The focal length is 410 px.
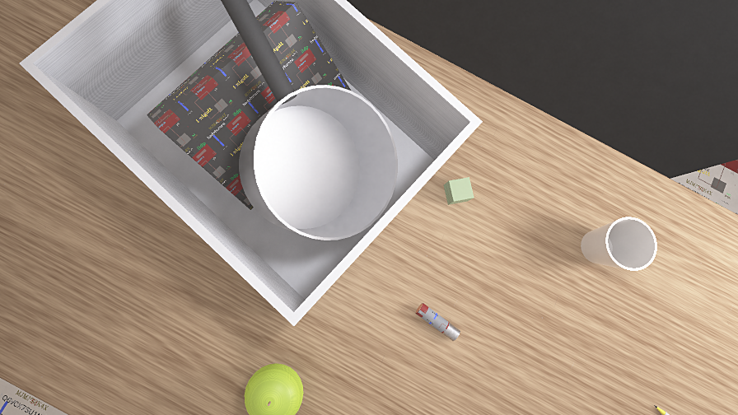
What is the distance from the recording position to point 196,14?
0.57 metres

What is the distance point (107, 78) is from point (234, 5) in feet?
0.84

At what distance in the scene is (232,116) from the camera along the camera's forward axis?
1.606ft

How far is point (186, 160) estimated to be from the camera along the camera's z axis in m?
0.60

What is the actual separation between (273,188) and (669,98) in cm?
91.8

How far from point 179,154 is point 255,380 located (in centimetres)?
33.4

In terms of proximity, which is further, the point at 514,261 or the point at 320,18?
the point at 514,261

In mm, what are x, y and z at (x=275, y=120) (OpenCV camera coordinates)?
(-117, -108, 514)

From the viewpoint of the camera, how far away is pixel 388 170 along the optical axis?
505mm

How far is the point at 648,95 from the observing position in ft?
3.10

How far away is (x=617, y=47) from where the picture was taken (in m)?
0.87

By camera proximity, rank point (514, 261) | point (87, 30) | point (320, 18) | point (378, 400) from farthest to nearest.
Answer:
point (514, 261) → point (378, 400) → point (320, 18) → point (87, 30)

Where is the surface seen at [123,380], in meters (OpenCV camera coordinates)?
(-0.328, 0.231, 0.549)

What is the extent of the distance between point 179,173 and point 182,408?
32.1cm

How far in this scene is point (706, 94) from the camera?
0.86 m

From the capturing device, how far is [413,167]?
622 mm

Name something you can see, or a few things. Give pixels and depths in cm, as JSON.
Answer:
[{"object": "cube", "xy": [458, 190], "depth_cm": 59.2}, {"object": "battery", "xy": [437, 322], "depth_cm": 57.3}, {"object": "pot", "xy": [313, 151], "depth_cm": 53.8}, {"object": "cup", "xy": [623, 244], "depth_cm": 60.5}]

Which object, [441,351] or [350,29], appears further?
[441,351]
